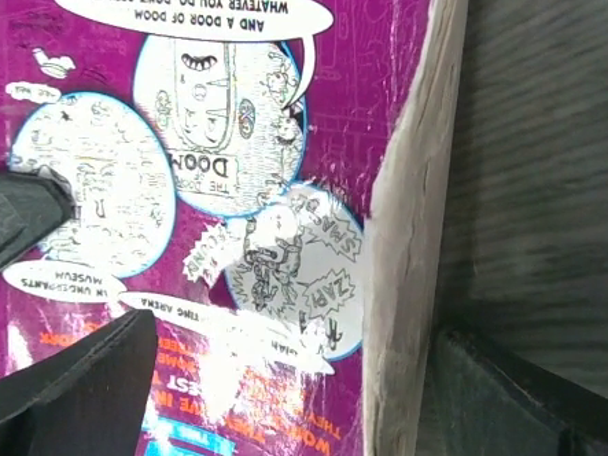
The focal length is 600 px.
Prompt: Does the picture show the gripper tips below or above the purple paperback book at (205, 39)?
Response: below

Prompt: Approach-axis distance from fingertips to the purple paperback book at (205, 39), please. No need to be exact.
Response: 4 centimeters

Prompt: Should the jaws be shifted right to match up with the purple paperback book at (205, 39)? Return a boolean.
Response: false

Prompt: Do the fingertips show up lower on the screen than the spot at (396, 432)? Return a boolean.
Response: false

